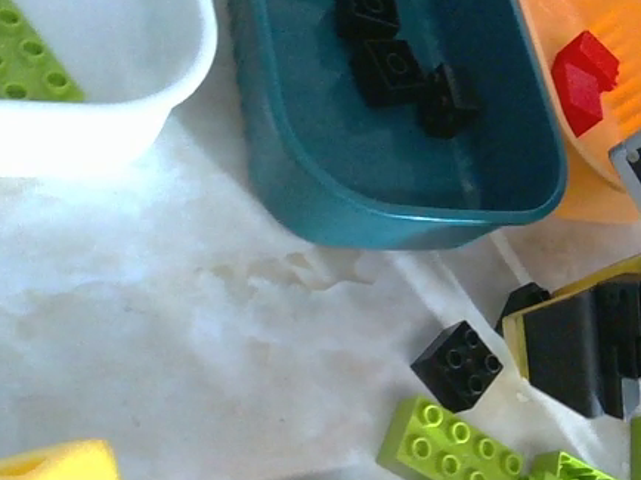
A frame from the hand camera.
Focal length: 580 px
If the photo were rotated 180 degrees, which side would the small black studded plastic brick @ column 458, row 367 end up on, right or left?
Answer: left
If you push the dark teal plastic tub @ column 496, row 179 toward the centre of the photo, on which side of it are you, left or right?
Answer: right
